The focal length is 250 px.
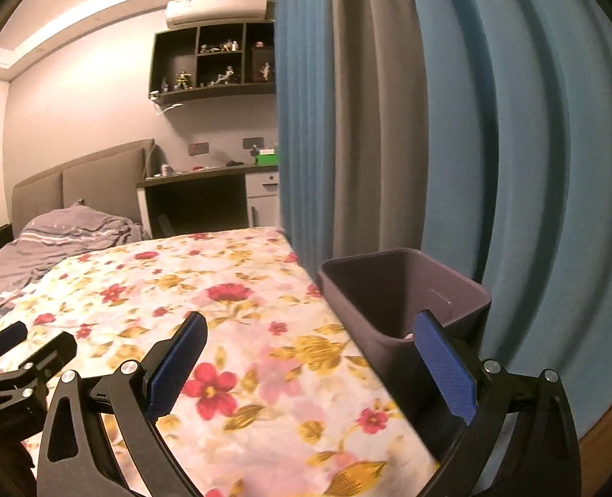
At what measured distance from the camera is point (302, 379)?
0.249m

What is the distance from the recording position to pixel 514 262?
0.853 ft

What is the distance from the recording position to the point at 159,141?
5.428ft

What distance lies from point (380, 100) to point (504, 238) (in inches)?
14.05

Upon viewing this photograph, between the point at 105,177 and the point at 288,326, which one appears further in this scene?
the point at 105,177

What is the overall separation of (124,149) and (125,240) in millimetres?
909

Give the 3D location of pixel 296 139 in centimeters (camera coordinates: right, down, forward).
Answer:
(-4.5, -48.7, 104.5)

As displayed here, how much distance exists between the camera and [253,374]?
25.5 cm

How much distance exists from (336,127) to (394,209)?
0.274 meters

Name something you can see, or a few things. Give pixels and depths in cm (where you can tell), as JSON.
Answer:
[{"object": "purple trash bin", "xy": [404, 297], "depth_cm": 51.2}, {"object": "blue curtain", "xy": [533, 163]}]

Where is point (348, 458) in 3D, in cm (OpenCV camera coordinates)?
(3.6, 18.1, 15.6)

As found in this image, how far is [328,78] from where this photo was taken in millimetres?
571

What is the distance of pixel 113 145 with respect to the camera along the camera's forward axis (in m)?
1.508

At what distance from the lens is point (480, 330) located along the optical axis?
31.7 cm

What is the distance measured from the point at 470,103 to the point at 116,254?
36.05 inches

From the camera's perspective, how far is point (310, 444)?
17.3 centimetres

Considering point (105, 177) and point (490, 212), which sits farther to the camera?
point (105, 177)

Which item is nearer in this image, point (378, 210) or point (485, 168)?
point (485, 168)
